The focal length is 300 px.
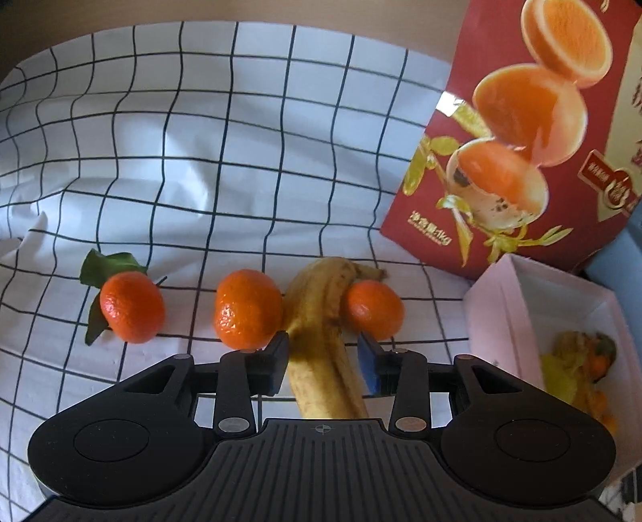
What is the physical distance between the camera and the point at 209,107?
0.676 ft

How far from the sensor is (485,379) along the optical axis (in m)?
0.076

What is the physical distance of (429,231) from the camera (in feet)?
0.805

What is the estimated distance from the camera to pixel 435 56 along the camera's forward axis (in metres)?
0.199

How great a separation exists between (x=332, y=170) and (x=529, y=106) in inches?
6.52

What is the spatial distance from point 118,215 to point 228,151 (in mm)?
99

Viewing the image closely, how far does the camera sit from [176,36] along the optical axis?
0.171 meters

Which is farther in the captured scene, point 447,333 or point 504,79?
point 447,333

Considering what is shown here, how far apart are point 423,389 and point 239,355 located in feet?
0.197

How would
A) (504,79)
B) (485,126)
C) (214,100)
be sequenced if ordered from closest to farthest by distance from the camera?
(504,79) → (485,126) → (214,100)

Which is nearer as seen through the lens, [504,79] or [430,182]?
[504,79]

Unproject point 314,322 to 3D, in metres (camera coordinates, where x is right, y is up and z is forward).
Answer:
(-0.004, -0.032, 0.165)

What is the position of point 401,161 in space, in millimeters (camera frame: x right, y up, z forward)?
(77, 101, 274)

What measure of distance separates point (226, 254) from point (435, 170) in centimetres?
17.6

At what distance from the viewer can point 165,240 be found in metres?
0.209

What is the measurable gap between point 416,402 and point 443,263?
0.688ft

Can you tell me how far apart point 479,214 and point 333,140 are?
0.141 m

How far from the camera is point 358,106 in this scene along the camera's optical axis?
23.6cm

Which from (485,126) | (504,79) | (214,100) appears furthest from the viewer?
(214,100)

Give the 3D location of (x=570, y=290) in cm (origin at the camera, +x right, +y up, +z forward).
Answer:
(24.1, -2.4, 21.7)

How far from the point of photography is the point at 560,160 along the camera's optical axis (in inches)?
6.12

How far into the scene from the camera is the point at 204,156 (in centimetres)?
19.9

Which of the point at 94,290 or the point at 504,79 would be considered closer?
the point at 504,79
